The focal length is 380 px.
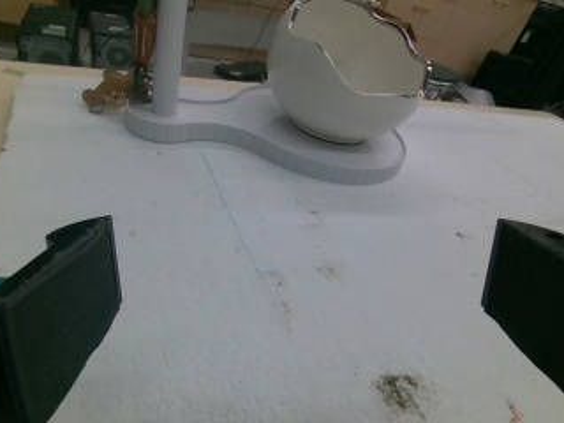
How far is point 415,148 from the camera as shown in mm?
406

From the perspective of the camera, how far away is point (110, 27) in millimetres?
1472

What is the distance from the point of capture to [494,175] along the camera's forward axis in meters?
0.41

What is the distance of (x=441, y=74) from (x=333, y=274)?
1658 mm

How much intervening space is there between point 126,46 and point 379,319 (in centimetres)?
157.8

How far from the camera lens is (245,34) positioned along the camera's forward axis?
2.38m

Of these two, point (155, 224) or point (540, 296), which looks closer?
point (540, 296)

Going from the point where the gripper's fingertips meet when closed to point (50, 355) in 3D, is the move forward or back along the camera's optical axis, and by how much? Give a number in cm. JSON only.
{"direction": "back", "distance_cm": 5.4}

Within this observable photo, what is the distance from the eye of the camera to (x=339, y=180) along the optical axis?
0.31m

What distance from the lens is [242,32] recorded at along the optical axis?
2.36 metres

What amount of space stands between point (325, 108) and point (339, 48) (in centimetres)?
10.4

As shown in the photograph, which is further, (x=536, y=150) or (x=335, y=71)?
(x=536, y=150)

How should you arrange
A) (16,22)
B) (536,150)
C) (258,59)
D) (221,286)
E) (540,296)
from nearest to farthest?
(540,296), (221,286), (536,150), (16,22), (258,59)

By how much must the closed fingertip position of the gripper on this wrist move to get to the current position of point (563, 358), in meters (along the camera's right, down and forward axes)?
(0.050, 0.021, -0.039)

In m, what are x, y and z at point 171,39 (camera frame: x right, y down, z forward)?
(-0.078, -0.122, 0.266)

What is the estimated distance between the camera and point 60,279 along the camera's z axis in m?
0.06

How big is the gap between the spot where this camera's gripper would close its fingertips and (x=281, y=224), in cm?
13.5

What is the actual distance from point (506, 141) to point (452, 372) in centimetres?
41.3

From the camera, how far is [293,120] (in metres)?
0.33

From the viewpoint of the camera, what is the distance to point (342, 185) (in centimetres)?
30.7

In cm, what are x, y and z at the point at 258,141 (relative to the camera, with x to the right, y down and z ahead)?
(-2.0, -5.6, 30.9)

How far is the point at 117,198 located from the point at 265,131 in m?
0.14

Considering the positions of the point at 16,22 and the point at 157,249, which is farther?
the point at 16,22

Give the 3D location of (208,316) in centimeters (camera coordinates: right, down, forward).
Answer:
(-3.5, 4.9, 17.9)

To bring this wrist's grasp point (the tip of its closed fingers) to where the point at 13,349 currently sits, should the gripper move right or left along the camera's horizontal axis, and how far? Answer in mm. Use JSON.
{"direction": "left", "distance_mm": 41}

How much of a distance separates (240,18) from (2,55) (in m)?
1.30

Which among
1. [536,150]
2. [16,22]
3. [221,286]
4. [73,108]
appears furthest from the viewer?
[16,22]
